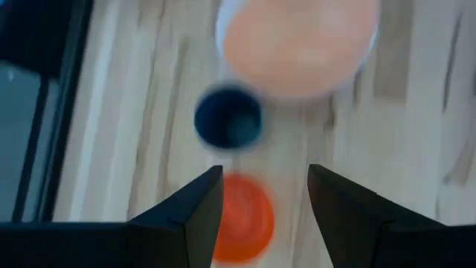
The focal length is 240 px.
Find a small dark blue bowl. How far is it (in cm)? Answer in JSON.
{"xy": [228, 117], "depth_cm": 32.9}
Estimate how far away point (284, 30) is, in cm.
32.0
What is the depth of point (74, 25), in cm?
42.7
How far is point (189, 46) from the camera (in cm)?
39.7
